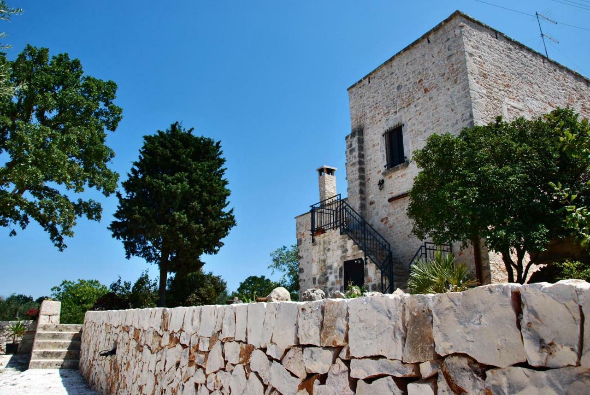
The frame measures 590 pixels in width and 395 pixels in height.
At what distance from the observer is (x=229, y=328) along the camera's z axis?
148 inches

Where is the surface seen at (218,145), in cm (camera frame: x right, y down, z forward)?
(-399, -271, 2194)

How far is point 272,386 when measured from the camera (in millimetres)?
2963

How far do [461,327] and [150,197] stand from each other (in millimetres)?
18592

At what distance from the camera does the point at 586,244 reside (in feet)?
11.8

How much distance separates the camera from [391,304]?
2.13 meters

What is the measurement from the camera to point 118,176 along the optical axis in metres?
18.0

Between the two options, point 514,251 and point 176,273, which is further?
point 176,273

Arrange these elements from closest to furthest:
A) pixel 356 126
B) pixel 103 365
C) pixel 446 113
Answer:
pixel 103 365 < pixel 446 113 < pixel 356 126

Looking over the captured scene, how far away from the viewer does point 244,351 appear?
343cm

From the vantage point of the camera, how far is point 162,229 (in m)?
17.7

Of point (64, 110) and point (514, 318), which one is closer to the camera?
point (514, 318)

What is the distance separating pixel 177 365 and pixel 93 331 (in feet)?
20.3

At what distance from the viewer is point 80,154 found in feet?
54.0

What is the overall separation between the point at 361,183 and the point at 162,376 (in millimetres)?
10608

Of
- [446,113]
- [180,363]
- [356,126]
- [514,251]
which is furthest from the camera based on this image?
[356,126]

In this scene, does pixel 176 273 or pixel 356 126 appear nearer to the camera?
pixel 356 126

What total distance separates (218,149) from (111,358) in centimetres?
1544

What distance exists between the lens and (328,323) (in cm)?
252

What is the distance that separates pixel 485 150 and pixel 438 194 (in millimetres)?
1252

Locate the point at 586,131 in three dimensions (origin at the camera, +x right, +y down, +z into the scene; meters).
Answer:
(2.77, -0.63, 4.00)

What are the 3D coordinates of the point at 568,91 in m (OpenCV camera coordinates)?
(9.23, -3.60, 14.27)

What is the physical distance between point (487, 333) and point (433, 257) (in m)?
10.2
